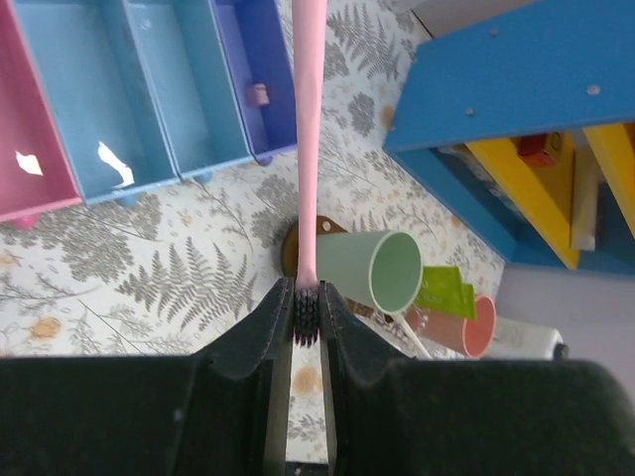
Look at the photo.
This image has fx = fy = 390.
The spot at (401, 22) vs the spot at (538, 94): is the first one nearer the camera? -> no
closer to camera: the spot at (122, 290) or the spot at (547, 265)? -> the spot at (122, 290)
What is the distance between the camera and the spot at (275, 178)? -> ~48.0cm
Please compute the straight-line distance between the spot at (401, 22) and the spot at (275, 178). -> ~35.1cm
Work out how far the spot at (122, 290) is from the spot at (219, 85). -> ~21.8cm
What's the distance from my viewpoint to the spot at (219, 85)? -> ~36.7cm
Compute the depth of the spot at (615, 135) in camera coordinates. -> ~44.7cm
